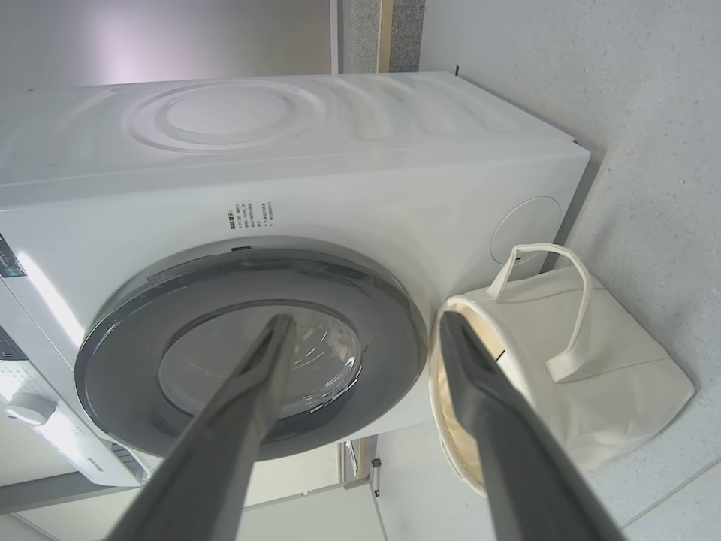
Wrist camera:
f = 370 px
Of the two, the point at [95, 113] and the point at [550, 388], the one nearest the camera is the point at [550, 388].
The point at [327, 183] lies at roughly 39.2 cm from the camera.
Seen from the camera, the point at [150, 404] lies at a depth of 51.7 cm.
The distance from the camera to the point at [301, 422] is 69.1 cm.
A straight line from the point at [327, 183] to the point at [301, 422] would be 48.6 cm long.
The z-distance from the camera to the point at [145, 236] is 37.9 cm.
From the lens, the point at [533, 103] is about 57.5 cm away.
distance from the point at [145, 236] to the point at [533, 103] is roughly 57.9 cm
